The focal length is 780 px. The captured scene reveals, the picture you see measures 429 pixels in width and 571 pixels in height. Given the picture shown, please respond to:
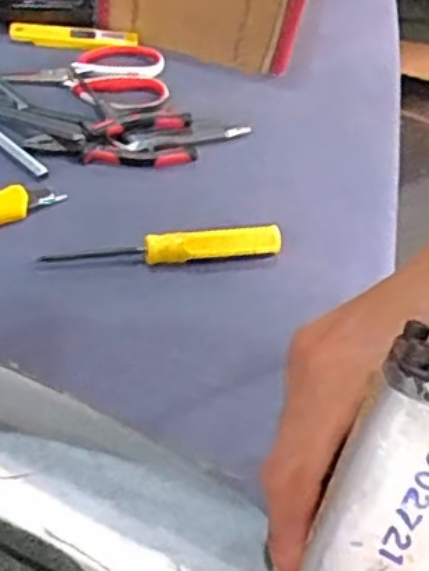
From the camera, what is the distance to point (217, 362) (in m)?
0.592

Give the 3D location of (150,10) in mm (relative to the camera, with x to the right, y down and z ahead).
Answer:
(-67, -285, 811)

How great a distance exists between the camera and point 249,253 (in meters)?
0.655

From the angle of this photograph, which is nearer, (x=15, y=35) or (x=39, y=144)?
(x=39, y=144)

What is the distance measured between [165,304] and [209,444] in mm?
125

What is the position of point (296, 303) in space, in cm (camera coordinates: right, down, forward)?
(6.7, 1.5, 64.6)

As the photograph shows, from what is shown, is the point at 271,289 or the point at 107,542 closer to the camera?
the point at 107,542

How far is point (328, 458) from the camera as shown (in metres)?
0.267

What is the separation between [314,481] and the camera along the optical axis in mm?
267

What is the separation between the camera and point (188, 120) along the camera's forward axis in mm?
742

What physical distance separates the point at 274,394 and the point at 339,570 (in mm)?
341

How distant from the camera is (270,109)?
798mm

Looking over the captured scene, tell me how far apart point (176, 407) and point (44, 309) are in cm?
12.9

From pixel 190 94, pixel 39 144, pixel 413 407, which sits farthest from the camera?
pixel 190 94

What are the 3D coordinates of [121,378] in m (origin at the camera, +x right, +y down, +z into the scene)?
(-0.068, 0.067, 0.561)

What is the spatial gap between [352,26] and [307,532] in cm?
75.1

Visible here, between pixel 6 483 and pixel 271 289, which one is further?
pixel 271 289

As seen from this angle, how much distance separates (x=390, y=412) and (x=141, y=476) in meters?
0.139

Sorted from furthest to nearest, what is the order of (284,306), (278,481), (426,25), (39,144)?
(426,25) > (39,144) > (284,306) > (278,481)

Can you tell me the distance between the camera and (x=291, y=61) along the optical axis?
0.844m

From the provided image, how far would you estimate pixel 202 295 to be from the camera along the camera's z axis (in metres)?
0.633

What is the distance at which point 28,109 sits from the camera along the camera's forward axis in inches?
29.01

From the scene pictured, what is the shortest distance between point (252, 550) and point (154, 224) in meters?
0.385
